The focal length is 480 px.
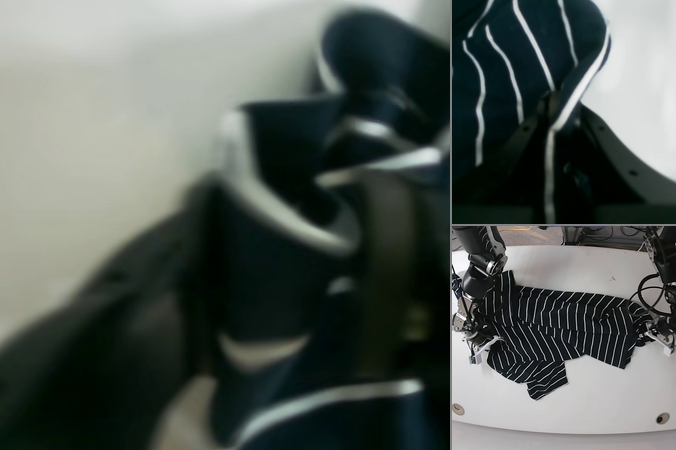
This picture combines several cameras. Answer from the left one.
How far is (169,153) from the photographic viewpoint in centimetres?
11.4

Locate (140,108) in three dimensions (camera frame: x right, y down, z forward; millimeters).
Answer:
(-18, -25, 111)

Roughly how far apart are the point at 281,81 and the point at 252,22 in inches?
0.57

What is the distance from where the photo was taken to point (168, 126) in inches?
4.44

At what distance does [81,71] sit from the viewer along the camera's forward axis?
106mm

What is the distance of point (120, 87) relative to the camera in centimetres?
10.9

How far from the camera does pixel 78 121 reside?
10.7cm

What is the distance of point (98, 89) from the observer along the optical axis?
10.7cm

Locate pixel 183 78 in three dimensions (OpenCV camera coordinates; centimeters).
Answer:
(-0.9, -3.3, 11.1)

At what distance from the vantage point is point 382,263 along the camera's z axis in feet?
0.28

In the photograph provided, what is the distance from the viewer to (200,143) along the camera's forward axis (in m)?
0.12

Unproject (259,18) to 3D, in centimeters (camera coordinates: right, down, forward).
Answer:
(0.8, -4.8, 11.2)

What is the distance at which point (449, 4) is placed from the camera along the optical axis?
114 mm

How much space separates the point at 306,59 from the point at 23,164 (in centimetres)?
6.5

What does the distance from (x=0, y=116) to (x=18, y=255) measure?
2.8 centimetres
